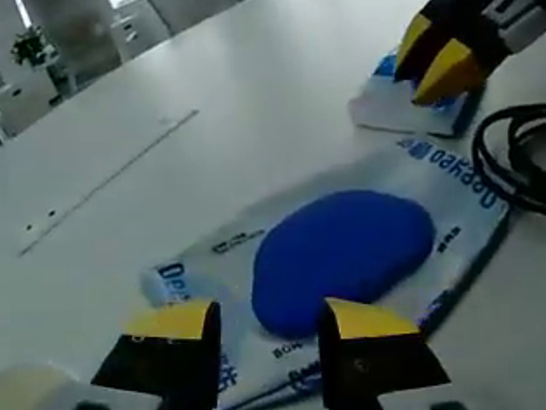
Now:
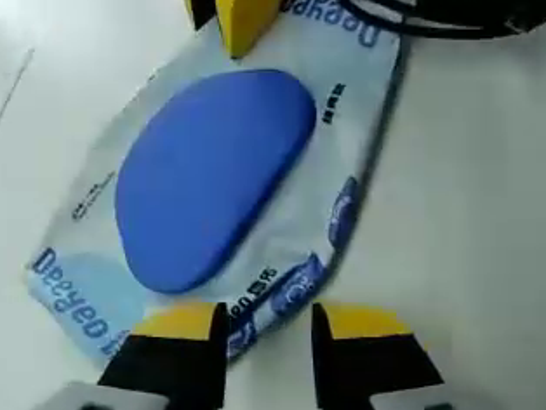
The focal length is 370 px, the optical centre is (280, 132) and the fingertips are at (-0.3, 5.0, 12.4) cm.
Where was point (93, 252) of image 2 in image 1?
[221, 280]
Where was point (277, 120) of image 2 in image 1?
[404, 238]
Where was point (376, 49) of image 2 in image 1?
[490, 210]
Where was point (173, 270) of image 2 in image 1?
[289, 314]
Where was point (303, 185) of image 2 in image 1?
[410, 286]
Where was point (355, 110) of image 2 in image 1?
[463, 247]
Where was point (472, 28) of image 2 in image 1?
out of view
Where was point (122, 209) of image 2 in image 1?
[262, 258]
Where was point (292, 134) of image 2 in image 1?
[412, 251]
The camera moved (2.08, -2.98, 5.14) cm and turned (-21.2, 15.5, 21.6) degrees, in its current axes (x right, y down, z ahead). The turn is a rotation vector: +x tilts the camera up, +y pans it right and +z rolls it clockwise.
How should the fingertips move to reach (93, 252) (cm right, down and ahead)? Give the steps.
In image 1: (221, 280)
Lens distortion: large, but it has little effect on this depth
Without the rotation = (221, 280) rotated by (21.2, -15.5, -21.6) degrees = (157, 172)
Parallax in y = 172 - 252 = -80 px
Pixels from centre = 172 - 132 = 40 px
Depth = (focal length * move down - pixels from centre * move ahead) / parallax = (370 * (-2.98) - 40 * 5.14) / (-80) = (-1102.6 - 205.6) / (-80) = -1308.2 / (-80) = 16.4 cm
Right of the camera ≈ -9.6 cm
Down from the camera ≈ 6.1 cm
Offset = (right, down, depth) - fingertips = (-9.6, 6.1, 16.4) - (-0.3, 5.0, 12.4) = (-9.3, 1.1, 4.0) cm
Would the fingertips close on that exact spot? no
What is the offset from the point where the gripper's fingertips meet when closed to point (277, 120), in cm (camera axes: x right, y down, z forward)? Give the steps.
In image 1: (404, 238)
Lens distortion: too large to triangulate
Estimated depth ≈ 16.0 cm
Right of the camera = (x - centre x) * depth / focal length = (277 - 280) * 16.0 / 370 = -0.1 cm
Down from the camera = (y - centre y) * depth / focal length = (120 - 132) * 16.0 / 370 = -0.5 cm
Offset = (right, down, depth) - fingertips = (-0.1, -0.5, 16.0) - (-0.3, 5.0, 12.4) = (0.2, -5.5, 3.6) cm
Would the fingertips close on that exact spot? no
